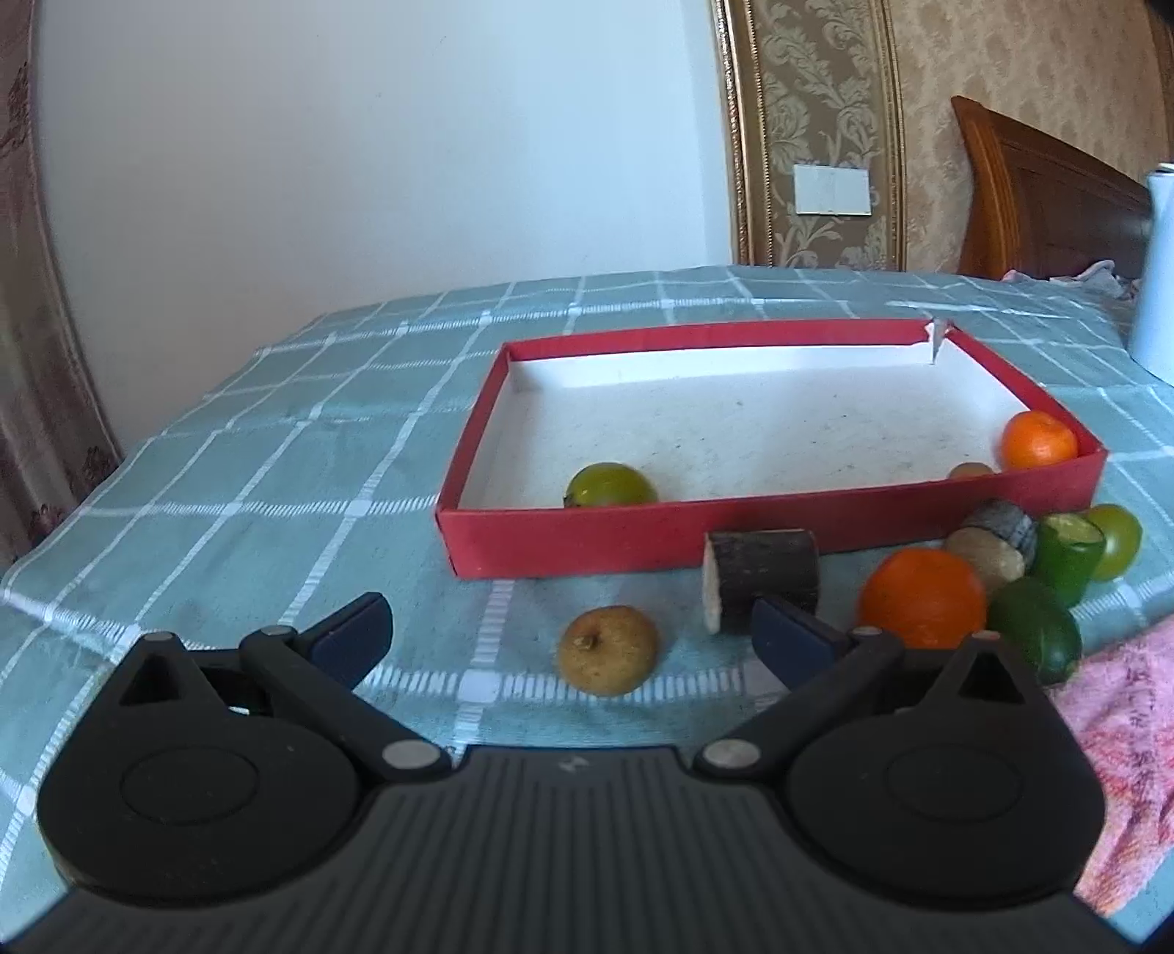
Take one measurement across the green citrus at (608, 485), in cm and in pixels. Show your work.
Real size ≈ 3.2 cm
Endpoints: (568, 485), (651, 485)
Size in the image = 651 - 568 = 83 px
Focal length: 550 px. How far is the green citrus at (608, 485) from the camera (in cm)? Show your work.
Distance from the camera = focal length · real size / size in the image = 550 · 3.2 / 83 = 21.2 cm
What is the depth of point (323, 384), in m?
0.430
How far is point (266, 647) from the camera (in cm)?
8.2
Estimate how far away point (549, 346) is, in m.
0.356
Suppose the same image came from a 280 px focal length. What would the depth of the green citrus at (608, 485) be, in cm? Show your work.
Distance from the camera = focal length · real size / size in the image = 280 · 3.2 / 83 = 10.8 cm
